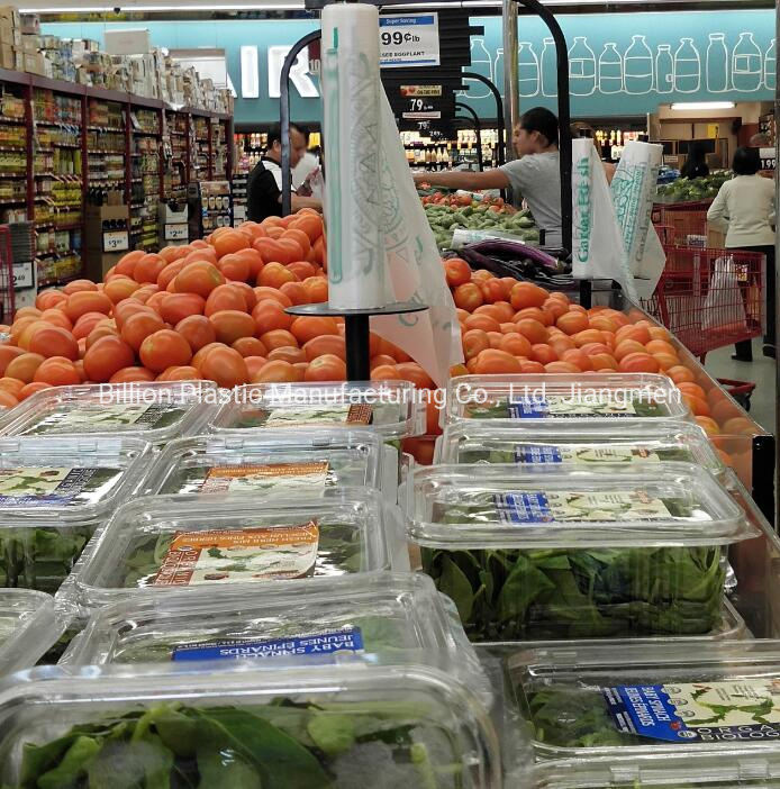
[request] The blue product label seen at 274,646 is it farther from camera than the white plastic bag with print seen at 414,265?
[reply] Nope.
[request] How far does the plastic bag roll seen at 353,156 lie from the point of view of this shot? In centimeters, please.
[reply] About 143.0 centimeters from the camera.
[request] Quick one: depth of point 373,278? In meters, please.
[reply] 1.478 meters, roughly.
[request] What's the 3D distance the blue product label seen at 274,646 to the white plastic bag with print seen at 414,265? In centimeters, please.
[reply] Around 68.9 centimeters, point to point.
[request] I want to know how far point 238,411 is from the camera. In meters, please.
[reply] 1.566 meters, roughly.
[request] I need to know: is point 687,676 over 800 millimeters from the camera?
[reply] Yep.
